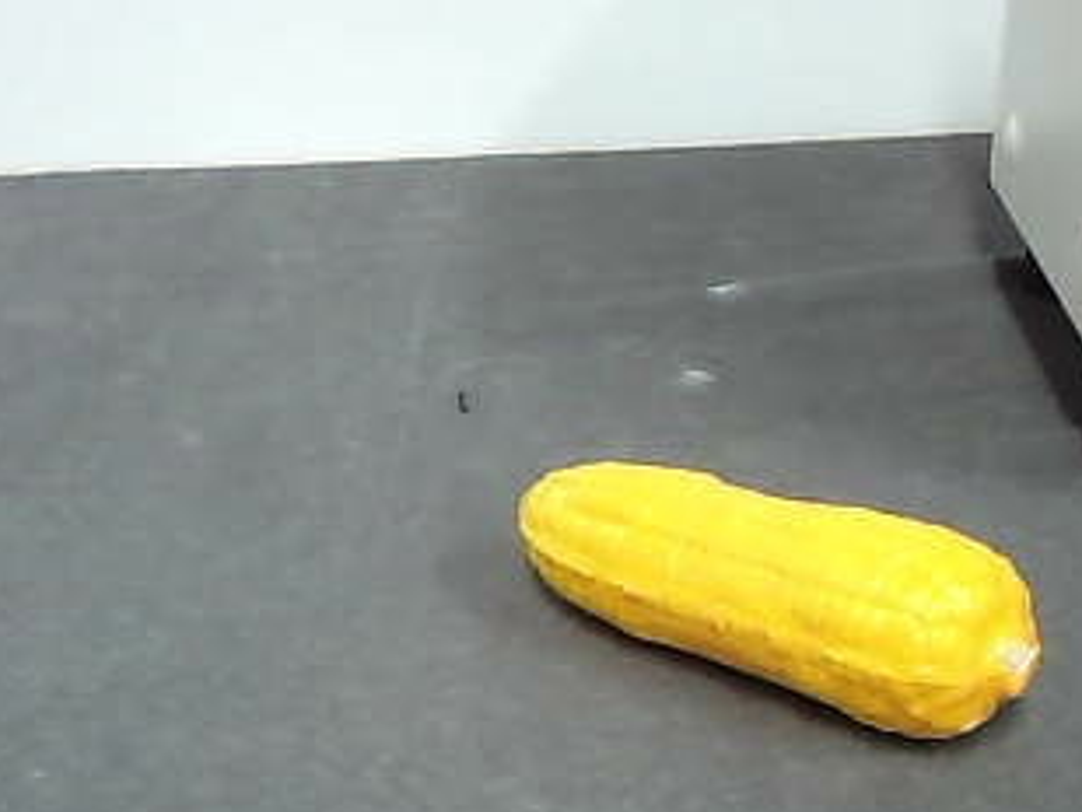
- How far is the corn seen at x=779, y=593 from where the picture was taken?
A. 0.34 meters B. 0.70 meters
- A
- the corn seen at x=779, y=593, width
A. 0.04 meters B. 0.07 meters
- A
